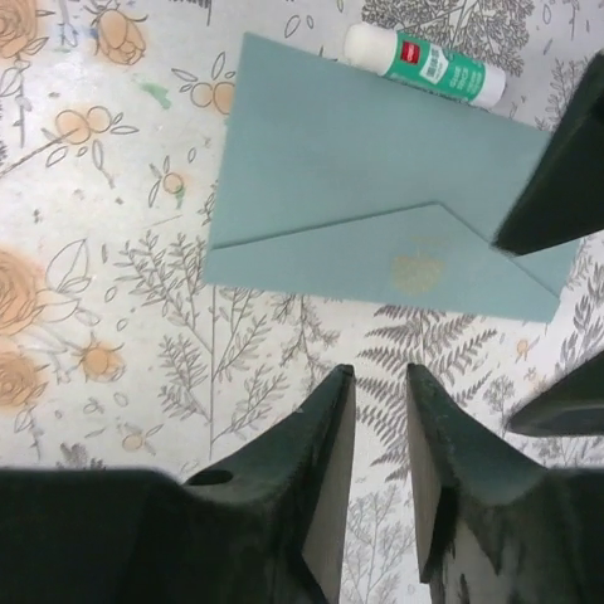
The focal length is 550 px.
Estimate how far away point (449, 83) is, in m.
0.252
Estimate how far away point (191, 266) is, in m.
0.252
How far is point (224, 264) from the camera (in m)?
0.255
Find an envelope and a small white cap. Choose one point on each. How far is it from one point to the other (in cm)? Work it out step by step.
Envelope: pixel (375, 173), depth ≈ 26.9 cm
Small white cap: pixel (371, 43), depth ≈ 23.7 cm
Difference in the image plane ≈ 4.9 cm
Depth difference = 26.9 - 23.7 = 3.2 cm
Total distance = √(difference in the image plane² + depth difference²) = √(4.9² + 3.2²) = 5.9 cm
